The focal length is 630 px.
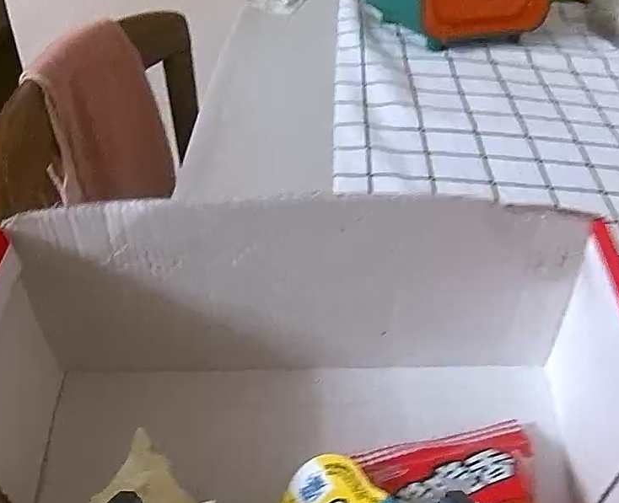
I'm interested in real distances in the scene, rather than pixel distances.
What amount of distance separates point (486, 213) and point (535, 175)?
0.240 metres

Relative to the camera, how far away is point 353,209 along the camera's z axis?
273 millimetres

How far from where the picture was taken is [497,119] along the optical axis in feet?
1.791

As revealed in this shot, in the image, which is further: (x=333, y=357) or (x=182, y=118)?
(x=182, y=118)

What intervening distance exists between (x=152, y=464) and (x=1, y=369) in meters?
0.084

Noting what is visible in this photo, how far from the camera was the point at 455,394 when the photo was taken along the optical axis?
317mm

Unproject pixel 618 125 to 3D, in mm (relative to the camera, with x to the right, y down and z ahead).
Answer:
(294, -130, 548)

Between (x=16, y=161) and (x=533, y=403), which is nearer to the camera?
(x=533, y=403)

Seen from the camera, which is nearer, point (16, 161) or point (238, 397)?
point (238, 397)

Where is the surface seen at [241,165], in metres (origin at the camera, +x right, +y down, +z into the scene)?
(-0.053, -0.068, 0.493)

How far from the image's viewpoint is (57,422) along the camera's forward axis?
30.8 cm

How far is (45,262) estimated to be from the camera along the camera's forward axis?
0.286 metres

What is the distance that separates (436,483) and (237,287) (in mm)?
129

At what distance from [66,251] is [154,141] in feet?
1.550

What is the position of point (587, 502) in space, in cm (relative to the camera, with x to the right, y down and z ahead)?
(12.8, 10.9, 25.1)

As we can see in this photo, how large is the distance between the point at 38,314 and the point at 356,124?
1.063 feet

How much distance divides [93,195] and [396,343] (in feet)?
1.503

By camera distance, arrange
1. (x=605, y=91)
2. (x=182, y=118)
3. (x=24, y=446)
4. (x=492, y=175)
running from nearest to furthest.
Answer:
(x=24, y=446), (x=492, y=175), (x=605, y=91), (x=182, y=118)

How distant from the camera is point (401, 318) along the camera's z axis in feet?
1.018

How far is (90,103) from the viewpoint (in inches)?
25.06

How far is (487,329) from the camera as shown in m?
0.313

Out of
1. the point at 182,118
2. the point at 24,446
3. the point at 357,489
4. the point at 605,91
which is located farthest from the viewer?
the point at 182,118

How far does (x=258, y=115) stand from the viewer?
553 mm
